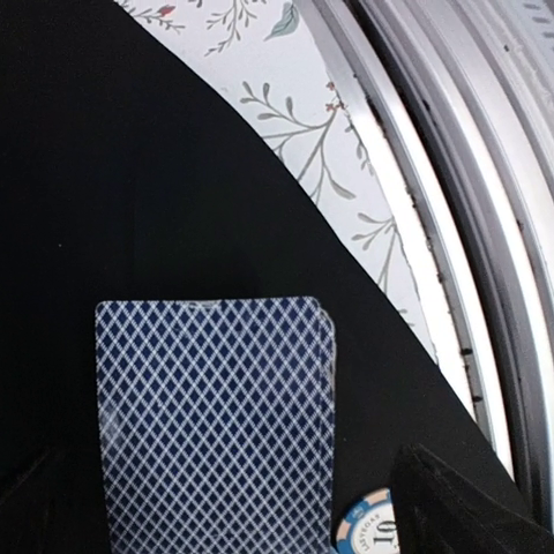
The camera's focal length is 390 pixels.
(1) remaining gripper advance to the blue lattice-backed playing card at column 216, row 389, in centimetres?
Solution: It's 1.3 centimetres.
